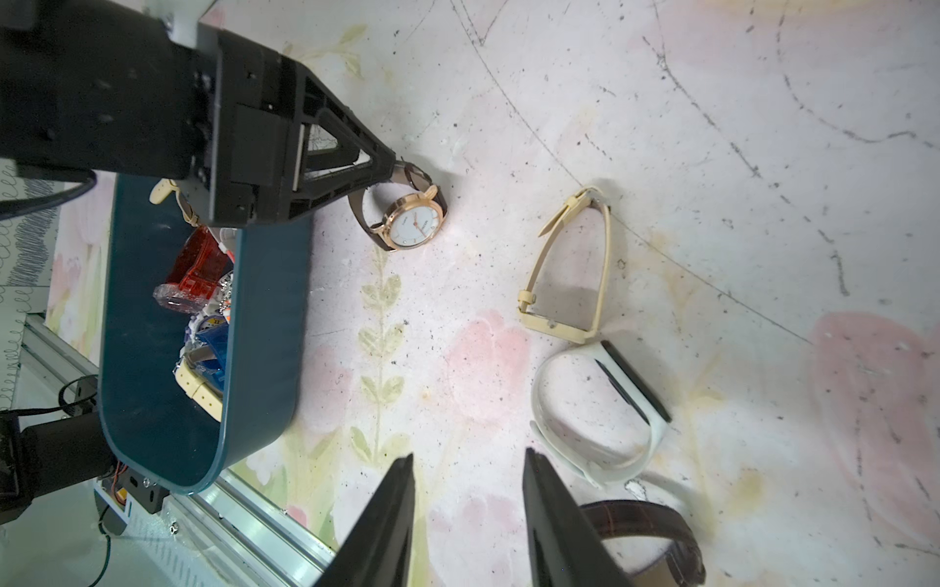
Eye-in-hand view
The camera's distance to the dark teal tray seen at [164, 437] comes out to 9.9 inches.
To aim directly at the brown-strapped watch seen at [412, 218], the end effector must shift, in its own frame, up.
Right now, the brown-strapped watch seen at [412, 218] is 5.5 inches from the gripper tips.
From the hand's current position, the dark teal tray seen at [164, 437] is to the left.
